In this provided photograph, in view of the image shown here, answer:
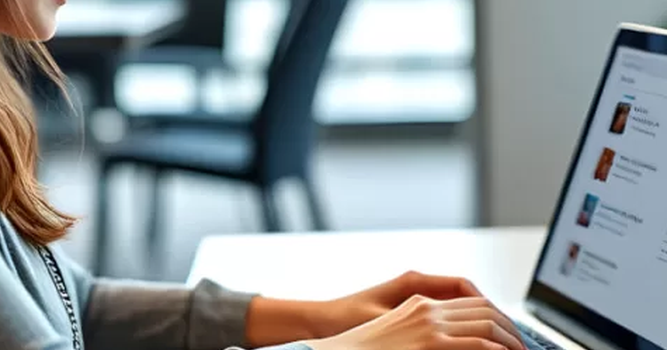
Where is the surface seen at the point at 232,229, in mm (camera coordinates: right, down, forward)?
(-379, 205, 5712)

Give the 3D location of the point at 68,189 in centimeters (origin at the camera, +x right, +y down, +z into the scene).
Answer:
(-116, 6, 663)

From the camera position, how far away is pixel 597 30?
3.92 meters

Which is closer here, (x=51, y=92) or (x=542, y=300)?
(x=542, y=300)

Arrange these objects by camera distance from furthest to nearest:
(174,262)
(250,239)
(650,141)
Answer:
(174,262) > (250,239) > (650,141)

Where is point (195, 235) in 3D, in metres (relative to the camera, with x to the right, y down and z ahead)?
(-0.50, 0.22, 5.58)

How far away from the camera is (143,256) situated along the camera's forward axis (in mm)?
5089

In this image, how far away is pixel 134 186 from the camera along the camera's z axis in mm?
6628

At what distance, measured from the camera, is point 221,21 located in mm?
5608

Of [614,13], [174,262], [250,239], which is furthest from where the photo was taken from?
[174,262]

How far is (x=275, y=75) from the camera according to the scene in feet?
12.8

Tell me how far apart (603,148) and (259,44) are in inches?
243

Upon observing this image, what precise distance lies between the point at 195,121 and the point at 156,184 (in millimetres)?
444

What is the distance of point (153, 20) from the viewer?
185 inches

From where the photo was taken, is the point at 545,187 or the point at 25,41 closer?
the point at 25,41

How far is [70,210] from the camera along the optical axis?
6137 mm

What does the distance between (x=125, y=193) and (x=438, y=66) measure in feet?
6.29

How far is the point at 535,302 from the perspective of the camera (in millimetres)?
1517

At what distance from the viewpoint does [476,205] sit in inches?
159

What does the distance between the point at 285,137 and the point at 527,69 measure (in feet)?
2.14

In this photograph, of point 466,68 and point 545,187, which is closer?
point 545,187

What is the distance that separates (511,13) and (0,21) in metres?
2.75

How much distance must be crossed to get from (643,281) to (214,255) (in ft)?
2.09
